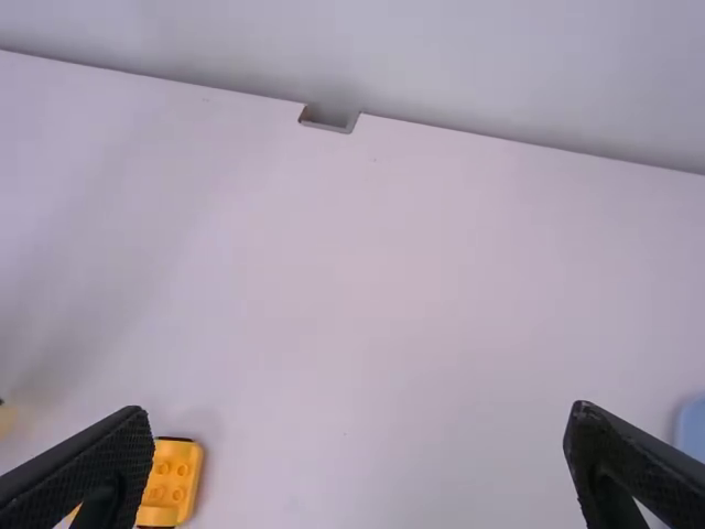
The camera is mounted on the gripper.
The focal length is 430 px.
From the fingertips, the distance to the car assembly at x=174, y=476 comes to 279mm.
